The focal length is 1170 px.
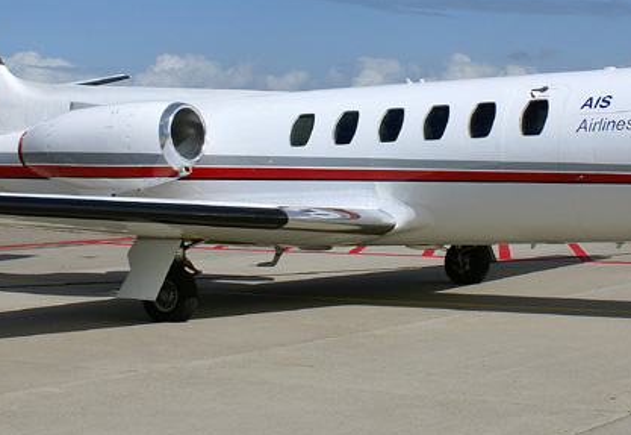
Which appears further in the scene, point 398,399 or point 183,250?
point 183,250

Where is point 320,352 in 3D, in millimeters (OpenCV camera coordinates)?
(41, 1140, 9936)

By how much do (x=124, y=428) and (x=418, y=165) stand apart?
641 centimetres

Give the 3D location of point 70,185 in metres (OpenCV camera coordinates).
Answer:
(-3.04, -0.40, 14.60)

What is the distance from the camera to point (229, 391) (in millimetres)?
8224

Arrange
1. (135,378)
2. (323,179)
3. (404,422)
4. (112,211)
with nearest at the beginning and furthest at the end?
1. (404,422)
2. (135,378)
3. (112,211)
4. (323,179)

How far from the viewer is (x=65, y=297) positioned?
14.7m

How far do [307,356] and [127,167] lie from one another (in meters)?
5.23

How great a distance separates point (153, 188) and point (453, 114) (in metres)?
3.93

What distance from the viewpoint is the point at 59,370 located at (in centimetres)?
927

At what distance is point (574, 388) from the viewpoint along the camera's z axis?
26.5 feet

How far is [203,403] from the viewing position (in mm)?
7811

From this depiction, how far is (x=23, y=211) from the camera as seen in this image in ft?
35.7

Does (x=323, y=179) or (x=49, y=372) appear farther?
(x=323, y=179)

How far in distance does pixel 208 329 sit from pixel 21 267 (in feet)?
26.0

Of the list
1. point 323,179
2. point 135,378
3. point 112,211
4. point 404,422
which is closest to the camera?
point 404,422

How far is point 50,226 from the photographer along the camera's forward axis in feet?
40.3

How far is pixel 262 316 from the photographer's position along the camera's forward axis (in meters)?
12.6

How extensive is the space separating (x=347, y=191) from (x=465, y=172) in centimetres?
159

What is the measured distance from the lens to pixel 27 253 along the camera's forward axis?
69.1ft

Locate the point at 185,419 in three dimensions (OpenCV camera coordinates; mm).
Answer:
(-808, 1252, 7349)

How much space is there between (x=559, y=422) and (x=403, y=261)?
11.8 meters

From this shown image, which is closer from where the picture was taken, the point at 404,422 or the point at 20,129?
the point at 404,422
